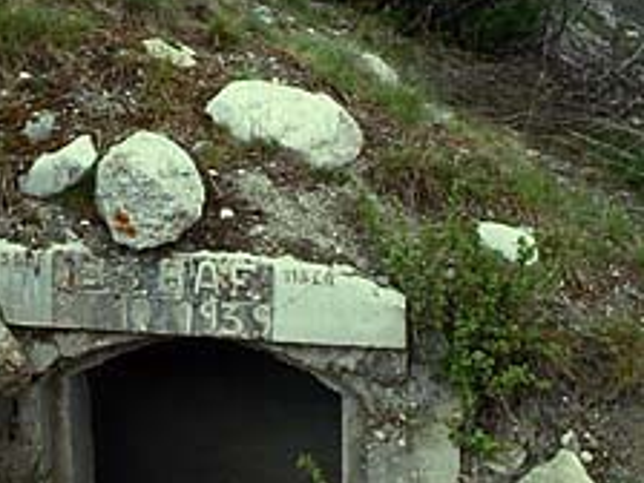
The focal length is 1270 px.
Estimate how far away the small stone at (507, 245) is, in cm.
528.1
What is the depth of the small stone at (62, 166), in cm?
534.8
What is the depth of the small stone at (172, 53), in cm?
601.6
